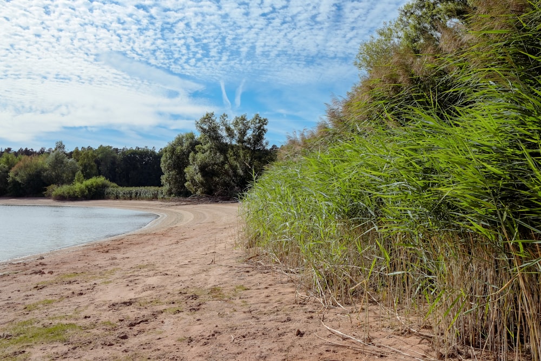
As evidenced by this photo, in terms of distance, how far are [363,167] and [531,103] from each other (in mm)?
1368

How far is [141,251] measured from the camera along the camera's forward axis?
312 inches

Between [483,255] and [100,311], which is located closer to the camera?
[483,255]

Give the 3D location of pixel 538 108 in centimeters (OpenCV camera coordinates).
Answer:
(170, -46, 229)

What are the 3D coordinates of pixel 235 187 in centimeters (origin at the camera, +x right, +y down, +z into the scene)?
(-287, 58, 2973)

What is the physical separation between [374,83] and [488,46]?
2169mm

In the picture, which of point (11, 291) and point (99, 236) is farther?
point (99, 236)

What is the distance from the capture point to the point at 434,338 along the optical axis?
99.8 inches

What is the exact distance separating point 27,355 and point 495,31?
4.66 meters

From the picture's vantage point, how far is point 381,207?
3.35 meters

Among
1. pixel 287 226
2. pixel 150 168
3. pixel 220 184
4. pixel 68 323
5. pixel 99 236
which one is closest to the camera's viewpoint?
pixel 68 323

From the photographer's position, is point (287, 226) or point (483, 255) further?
point (287, 226)

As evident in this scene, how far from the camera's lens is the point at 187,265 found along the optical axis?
19.0ft

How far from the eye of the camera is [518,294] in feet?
7.09

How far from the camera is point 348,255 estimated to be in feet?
11.9

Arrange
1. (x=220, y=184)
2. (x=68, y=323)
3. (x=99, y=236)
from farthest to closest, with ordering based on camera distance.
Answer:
1. (x=220, y=184)
2. (x=99, y=236)
3. (x=68, y=323)

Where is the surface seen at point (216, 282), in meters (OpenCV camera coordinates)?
(-0.70, 1.32, 4.68)

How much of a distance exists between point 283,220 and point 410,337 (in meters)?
2.56

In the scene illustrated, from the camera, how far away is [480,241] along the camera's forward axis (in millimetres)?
2326

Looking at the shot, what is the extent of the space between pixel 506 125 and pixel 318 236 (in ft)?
7.12

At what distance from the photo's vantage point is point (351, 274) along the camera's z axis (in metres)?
3.66

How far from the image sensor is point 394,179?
9.62ft

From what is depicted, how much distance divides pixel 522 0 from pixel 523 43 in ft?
1.92
